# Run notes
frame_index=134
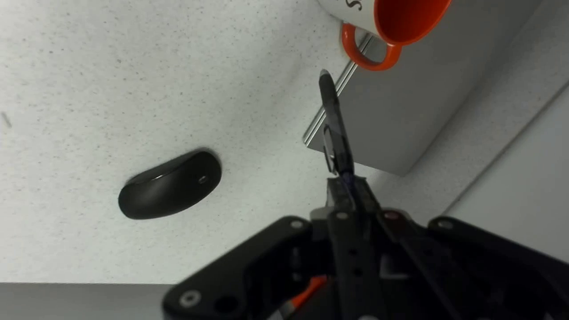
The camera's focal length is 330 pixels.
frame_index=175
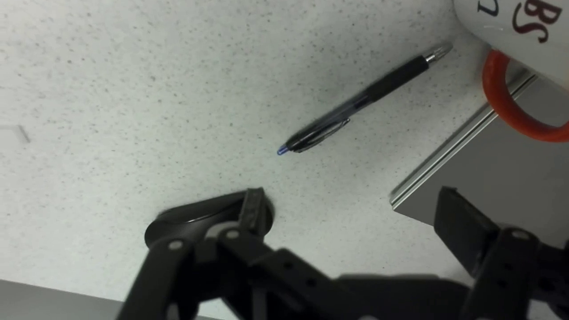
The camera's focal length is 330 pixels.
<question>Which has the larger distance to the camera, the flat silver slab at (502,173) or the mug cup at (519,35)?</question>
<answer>The flat silver slab.</answer>
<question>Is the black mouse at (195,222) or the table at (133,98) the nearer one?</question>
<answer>The table.</answer>
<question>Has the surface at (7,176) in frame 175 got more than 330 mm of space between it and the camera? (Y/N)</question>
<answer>N.</answer>
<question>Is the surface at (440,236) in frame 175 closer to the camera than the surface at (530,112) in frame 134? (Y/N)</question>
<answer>Y.</answer>
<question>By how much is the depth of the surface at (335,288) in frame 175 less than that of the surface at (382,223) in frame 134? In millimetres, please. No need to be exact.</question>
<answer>41 mm.</answer>
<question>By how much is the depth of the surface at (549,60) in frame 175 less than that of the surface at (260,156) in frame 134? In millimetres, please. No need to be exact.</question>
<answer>271 mm.</answer>
